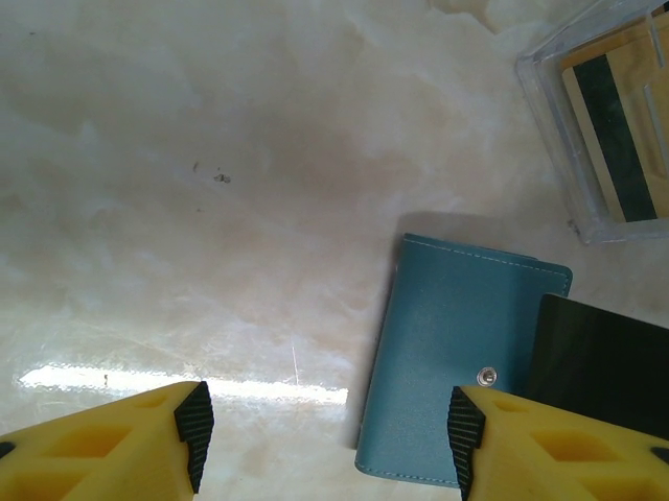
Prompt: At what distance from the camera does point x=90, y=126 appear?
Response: 13.0 centimeters

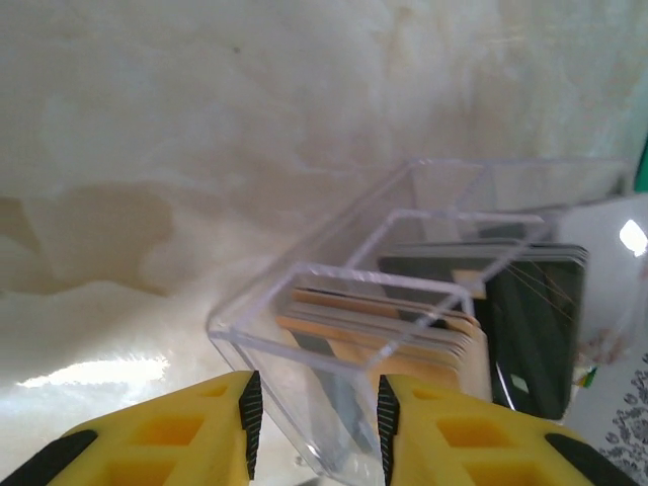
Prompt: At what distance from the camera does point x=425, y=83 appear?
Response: 14.2 centimeters

